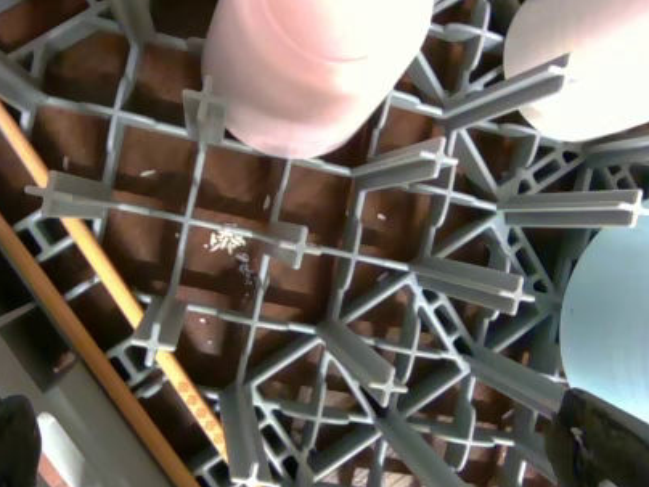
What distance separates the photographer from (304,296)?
0.256m

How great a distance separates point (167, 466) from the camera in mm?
226

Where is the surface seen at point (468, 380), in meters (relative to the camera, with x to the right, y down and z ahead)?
(0.070, 0.067, 0.260)

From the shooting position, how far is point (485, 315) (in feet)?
0.856

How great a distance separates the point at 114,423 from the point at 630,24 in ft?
0.767

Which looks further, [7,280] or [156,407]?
[156,407]

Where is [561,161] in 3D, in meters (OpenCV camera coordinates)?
(0.116, -0.040, 0.266)

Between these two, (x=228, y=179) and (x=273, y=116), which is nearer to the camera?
(x=273, y=116)

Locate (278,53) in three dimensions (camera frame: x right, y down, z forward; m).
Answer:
(-0.013, -0.052, 0.141)

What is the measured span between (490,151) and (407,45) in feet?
0.433

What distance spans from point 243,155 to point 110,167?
6.1 centimetres

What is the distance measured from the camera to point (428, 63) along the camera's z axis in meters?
0.259

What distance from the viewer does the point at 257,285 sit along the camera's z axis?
0.233m

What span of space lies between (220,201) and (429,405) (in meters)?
0.147

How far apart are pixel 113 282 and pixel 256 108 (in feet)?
0.327

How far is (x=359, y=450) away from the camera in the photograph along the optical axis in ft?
0.816

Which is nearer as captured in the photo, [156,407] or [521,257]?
[156,407]

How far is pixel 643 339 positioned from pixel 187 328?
0.189m

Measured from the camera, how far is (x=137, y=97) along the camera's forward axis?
0.235 metres

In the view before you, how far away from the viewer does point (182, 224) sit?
0.222m

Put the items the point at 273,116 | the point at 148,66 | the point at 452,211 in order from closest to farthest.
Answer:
the point at 273,116, the point at 148,66, the point at 452,211

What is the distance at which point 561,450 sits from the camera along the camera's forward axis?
3.61 inches

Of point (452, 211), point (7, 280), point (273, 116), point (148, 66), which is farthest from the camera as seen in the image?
point (452, 211)
